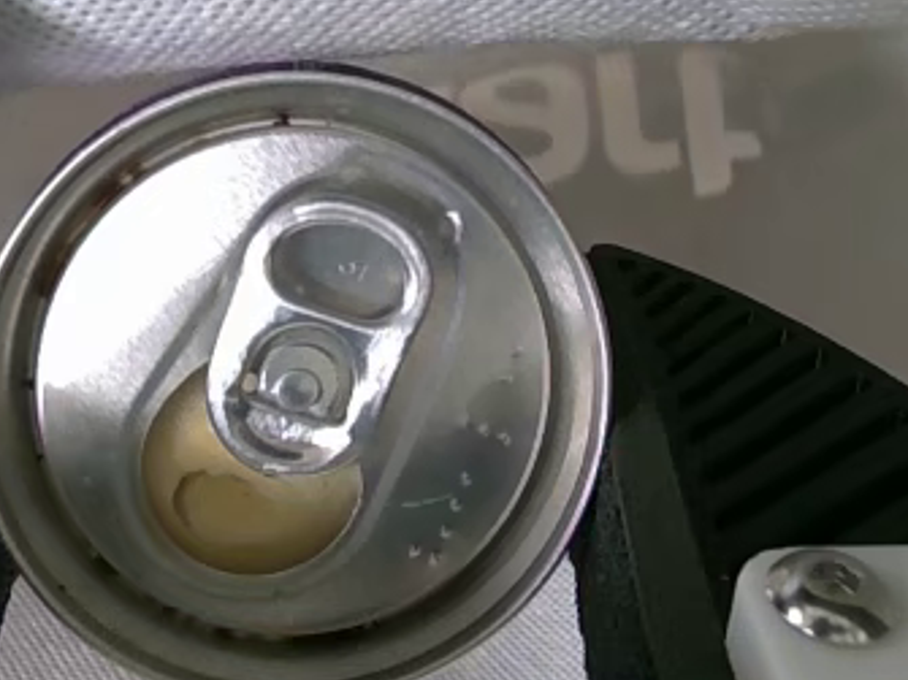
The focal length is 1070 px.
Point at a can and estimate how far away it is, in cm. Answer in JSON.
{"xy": [285, 377], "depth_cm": 8.9}
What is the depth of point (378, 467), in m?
0.091
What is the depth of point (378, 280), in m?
0.090
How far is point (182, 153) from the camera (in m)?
0.091
